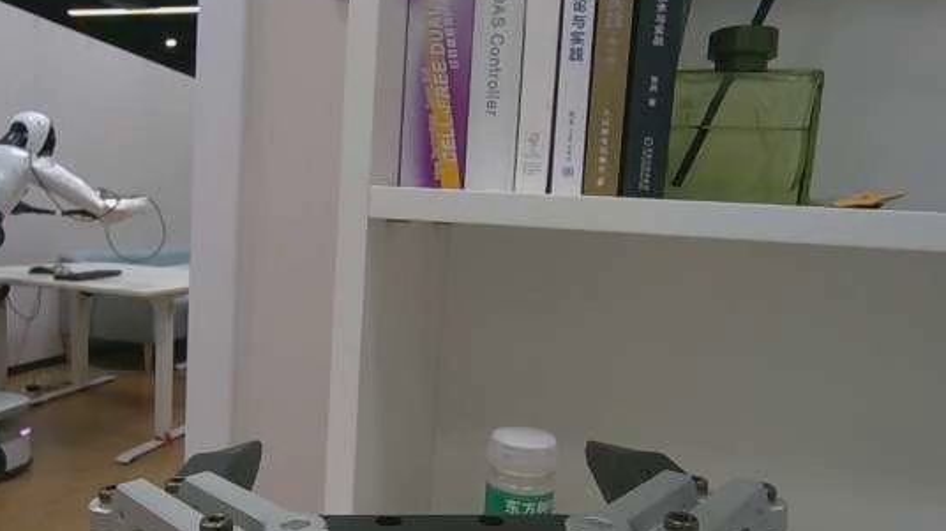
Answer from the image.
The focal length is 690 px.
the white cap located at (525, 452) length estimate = 0.040 meters.
